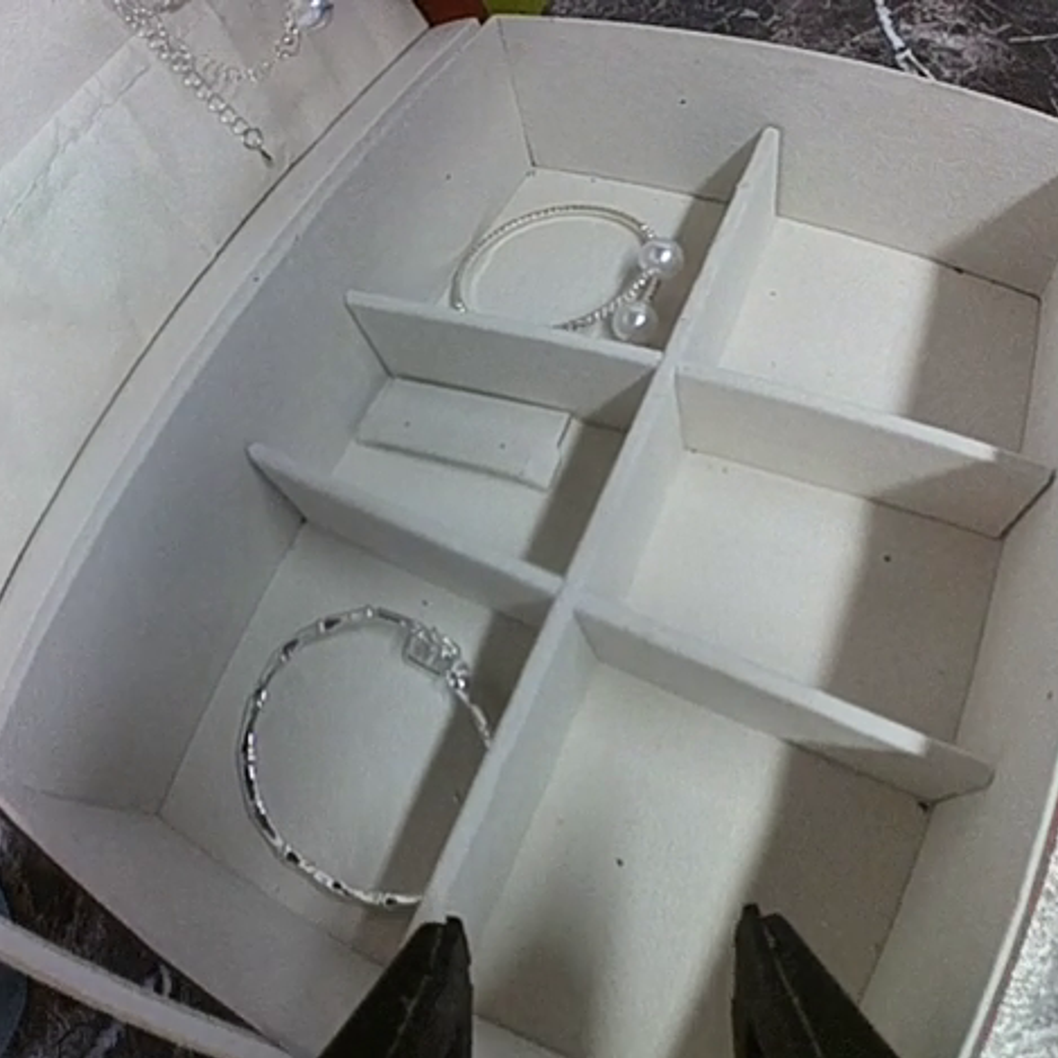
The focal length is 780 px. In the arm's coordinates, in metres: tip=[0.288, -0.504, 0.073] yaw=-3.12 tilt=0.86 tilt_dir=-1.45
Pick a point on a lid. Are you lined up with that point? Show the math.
Lid: pixel (71, 192)
Spot straight below the gripper: (634, 928)
Gap right in the image ≈ -0.101 m
Gap up in the image ≈ 0.127 m
Image right, in the arm's axes = (cos(yaw), sin(yaw)) = (cos(-3.12), sin(-3.12)) = (-1.000, -0.022)
Image up, in the arm's axes = (-sin(yaw), cos(yaw)) = (0.022, -1.000)
Move = gap right * image right + gap up * image up = -0.101 * (-1.000, -0.022) + 0.127 * (0.022, -1.000) = (0.104, -0.125) m
Target = tip + move = (0.288, -0.504) + (0.104, -0.125) = (0.392, -0.629) m
Length of the move = sqrt(0.104^2 + (-0.125)^2) = 0.163 m
Lined up (within 0.02 m)? 0.163 >= 0.02, so no
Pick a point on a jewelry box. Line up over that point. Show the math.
Jewelry box: pixel (763, 565)
Spot straight below the gripper: (634, 928)
Gap right in the image ≈ 0.031 m
Gap up in the image ≈ 0.076 m
Image right, in the arm's axes = (cos(yaw), sin(yaw)) = (cos(-3.12), sin(-3.12)) = (-1.000, -0.022)
Image up, in the arm's axes = (-sin(yaw), cos(yaw)) = (0.022, -1.000)
Move = gap right * image right + gap up * image up = 0.031 * (-1.000, -0.022) + 0.076 * (0.022, -1.000) = (-0.029, -0.077) m
Target = tip + move = (0.288, -0.504) + (-0.029, -0.077) = (0.259, -0.581) m
Length of the move = sqrt((-0.029)^2 + (-0.077)^2) = 0.082 m
Lined up before moving (within 0.02 m)? 0.082 >= 0.02, so no
